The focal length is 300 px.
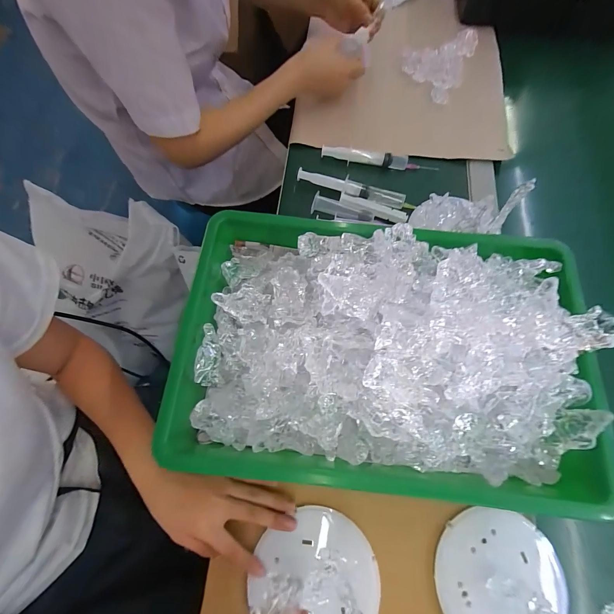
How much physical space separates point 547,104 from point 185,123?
82.8 centimetres

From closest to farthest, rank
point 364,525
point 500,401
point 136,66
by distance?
point 500,401, point 364,525, point 136,66

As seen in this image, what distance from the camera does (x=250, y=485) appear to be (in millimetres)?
321

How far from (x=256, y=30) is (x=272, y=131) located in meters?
0.349

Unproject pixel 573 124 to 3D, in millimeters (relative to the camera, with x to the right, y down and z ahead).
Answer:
(649, -446, 727)

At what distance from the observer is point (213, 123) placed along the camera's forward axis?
1.455 ft

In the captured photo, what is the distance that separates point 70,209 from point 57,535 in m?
0.674

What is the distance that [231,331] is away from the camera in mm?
339

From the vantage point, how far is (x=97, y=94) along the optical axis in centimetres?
44.4

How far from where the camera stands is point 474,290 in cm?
29.7

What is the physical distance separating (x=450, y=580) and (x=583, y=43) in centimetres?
94.4

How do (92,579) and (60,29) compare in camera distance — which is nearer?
(60,29)

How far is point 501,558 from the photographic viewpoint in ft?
1.012

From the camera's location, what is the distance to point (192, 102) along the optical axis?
0.423 metres

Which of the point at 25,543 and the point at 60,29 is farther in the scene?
the point at 60,29

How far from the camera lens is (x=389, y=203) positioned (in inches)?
17.92

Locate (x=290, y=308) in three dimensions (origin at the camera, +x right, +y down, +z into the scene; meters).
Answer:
(-0.018, 0.001, 0.319)

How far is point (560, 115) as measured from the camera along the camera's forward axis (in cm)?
72.3

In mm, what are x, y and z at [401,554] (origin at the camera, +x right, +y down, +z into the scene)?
(100, 263, 318)

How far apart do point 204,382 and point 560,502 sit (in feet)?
1.111

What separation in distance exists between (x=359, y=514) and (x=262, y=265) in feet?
1.012

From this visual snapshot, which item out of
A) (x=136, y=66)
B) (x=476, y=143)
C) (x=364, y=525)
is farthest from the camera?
(x=476, y=143)

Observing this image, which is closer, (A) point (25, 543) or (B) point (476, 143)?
(A) point (25, 543)
